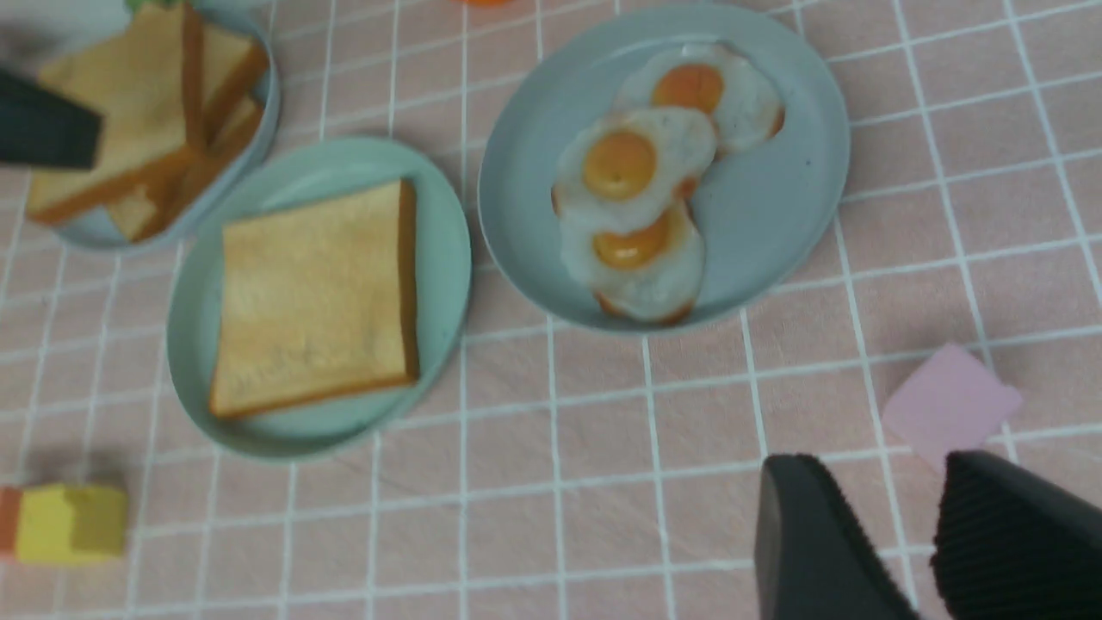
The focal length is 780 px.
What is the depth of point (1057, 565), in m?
0.092
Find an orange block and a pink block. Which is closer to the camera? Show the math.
Orange block: pixel (9, 493), depth ≈ 42.0 cm
Pink block: pixel (950, 406), depth ≈ 29.3 cm
Compare the depths: 29.3 < 42.0
Closer to the camera: pink block
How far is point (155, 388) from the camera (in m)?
0.458
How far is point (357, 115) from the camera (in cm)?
48.5
